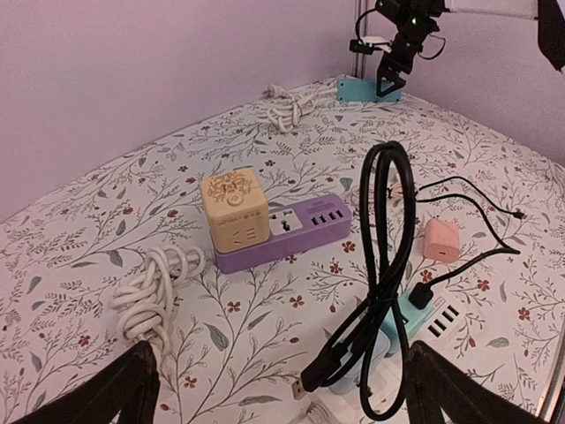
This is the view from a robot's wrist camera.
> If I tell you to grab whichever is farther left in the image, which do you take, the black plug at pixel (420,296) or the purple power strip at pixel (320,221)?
the purple power strip
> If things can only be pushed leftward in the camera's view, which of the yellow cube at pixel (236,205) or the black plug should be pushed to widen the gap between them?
the yellow cube
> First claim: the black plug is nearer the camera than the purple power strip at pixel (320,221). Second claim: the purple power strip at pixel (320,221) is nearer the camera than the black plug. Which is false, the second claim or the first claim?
the second claim
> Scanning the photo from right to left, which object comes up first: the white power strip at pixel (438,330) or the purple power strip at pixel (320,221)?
the white power strip
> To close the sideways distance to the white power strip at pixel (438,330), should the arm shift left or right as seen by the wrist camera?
right
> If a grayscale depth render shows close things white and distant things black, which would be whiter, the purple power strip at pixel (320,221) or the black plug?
the black plug
